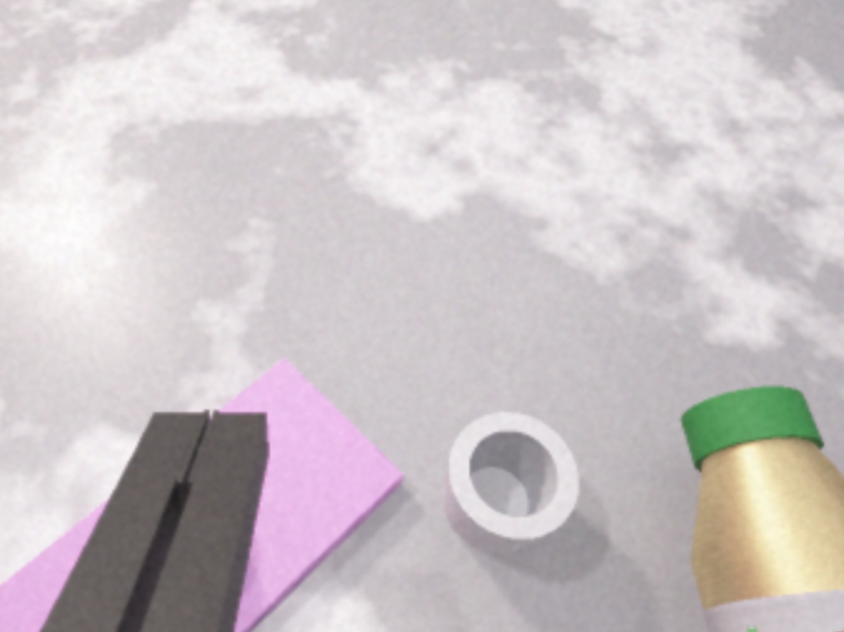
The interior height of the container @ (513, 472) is 2.4 centimeters.
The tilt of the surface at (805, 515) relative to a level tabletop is 29°.
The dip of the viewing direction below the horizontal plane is 57°.
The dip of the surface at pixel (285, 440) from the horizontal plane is 0°.
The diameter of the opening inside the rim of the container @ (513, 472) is 2.2 centimeters.
